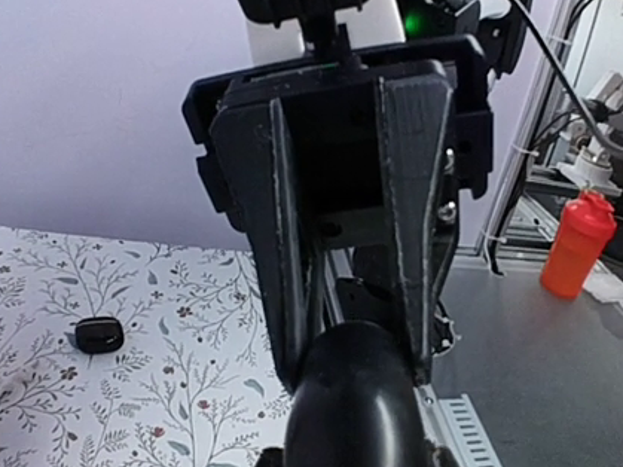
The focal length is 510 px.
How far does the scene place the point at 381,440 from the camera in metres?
0.073

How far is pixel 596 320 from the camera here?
705mm

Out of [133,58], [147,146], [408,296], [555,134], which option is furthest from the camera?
[555,134]

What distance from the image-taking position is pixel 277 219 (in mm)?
127

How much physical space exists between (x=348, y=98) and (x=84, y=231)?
26.81 inches

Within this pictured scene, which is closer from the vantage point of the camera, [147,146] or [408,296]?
[408,296]

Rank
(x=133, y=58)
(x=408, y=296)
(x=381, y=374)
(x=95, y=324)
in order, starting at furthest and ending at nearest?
(x=133, y=58), (x=95, y=324), (x=408, y=296), (x=381, y=374)

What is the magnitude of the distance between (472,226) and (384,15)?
0.706m

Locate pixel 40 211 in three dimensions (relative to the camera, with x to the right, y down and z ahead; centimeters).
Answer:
(-41.2, -2.9, 69.7)

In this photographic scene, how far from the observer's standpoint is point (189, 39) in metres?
0.606

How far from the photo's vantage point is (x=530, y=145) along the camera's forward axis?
73.1 centimetres

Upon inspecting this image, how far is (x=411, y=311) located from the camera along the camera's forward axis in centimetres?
11.1

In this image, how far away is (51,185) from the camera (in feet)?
2.230

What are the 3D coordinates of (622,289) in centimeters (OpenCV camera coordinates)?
(55.9, 10.7, 79.5)

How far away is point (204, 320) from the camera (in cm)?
57.6

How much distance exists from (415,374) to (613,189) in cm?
137.5

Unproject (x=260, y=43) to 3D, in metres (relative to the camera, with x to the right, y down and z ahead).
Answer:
(-0.017, -0.062, 0.158)

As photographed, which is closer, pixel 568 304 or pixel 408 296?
pixel 408 296

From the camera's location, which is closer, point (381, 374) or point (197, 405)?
point (381, 374)

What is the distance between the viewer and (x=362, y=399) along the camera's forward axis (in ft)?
0.267

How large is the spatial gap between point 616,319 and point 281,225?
787 millimetres

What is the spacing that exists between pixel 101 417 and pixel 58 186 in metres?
0.390

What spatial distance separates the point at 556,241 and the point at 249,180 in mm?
736
